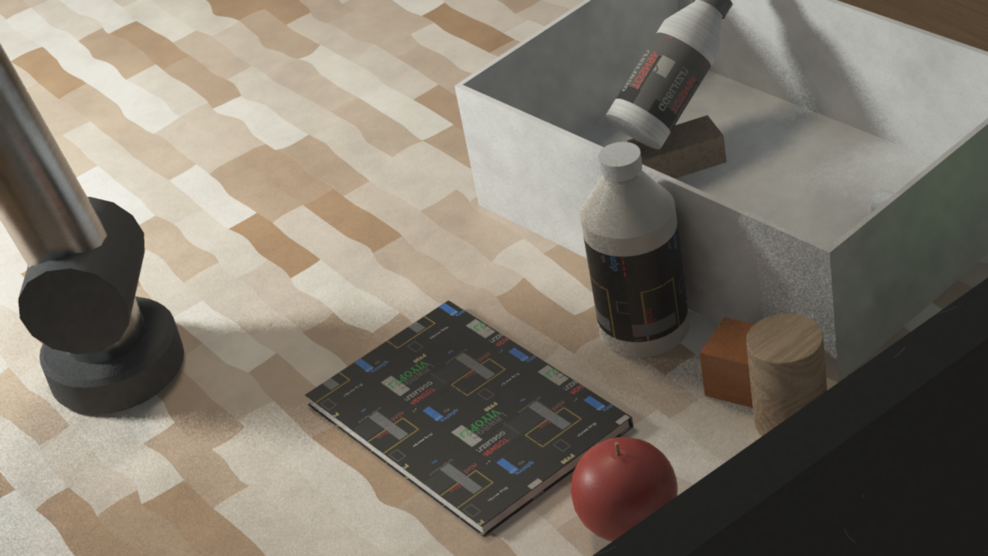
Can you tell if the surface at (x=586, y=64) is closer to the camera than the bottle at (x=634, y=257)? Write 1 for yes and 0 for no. 0
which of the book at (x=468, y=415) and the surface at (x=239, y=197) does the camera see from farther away Farther: the surface at (x=239, y=197)
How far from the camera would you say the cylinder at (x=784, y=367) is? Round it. Roughly 1.3 metres from the viewpoint.
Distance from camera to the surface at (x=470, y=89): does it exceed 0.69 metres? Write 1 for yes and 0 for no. 1
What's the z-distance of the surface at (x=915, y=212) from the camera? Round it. Somewhere near 1.4 metres.
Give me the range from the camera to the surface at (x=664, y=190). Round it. Close to 1.4 metres.
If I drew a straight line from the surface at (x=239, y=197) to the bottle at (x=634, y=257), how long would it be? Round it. ~0.5 metres
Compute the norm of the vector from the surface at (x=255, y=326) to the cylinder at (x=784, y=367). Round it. I'd say 0.5 metres.
